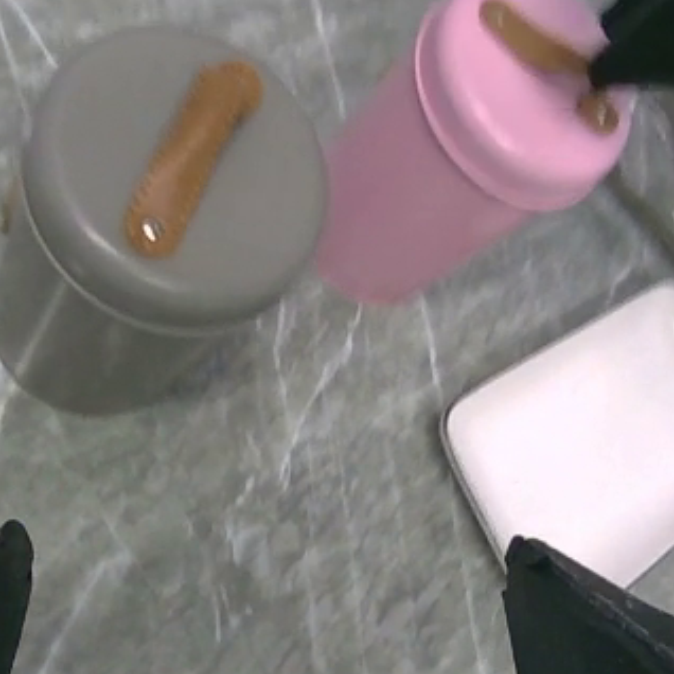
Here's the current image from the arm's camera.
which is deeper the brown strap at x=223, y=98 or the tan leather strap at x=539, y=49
the tan leather strap

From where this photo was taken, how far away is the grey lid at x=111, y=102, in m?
0.271 m

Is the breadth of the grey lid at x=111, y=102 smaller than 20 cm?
yes

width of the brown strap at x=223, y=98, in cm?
1.8 cm

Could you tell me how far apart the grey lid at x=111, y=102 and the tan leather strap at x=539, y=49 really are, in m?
0.202 m

